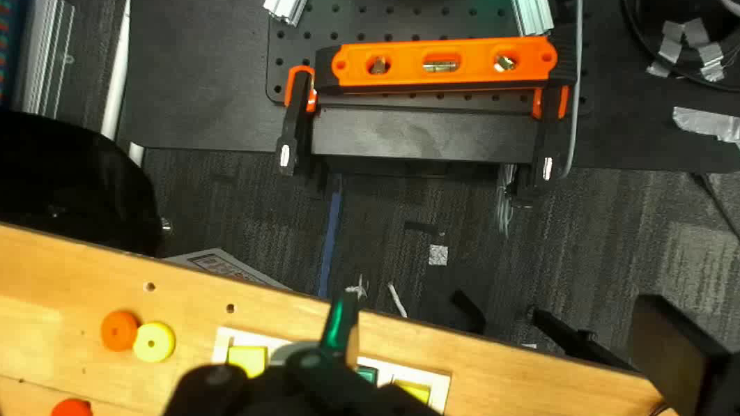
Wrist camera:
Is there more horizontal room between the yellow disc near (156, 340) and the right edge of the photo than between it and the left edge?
Yes.

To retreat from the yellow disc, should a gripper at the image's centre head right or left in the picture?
Right.

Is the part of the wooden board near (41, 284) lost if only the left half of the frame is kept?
No.

